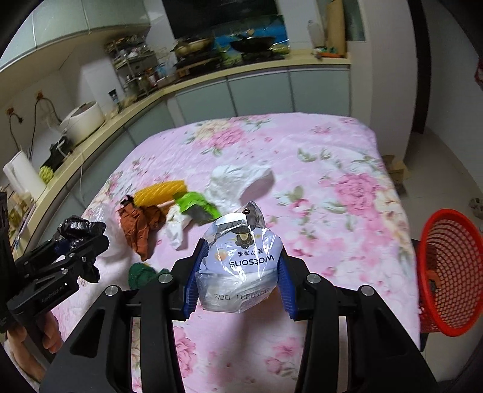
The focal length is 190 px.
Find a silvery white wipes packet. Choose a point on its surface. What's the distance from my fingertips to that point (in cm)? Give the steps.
Where the fingertips would meet: pixel (241, 249), depth: about 12.9 cm
Silvery white wipes packet: pixel (237, 276), depth: about 8.9 cm
Forward = object depth - fingertip depth = 8.9 - 12.9 = -4.0 cm
Right of the fingertips: about -0.2 cm
Down from the fingertips: about 0.3 cm
Straight-line distance = sqrt(forward^2 + right^2 + down^2) = sqrt((-4.0)^2 + (-0.2)^2 + 0.3^2) = 4.0 cm
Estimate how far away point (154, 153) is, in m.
0.442
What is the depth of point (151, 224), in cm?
24.7
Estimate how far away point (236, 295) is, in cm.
8.5
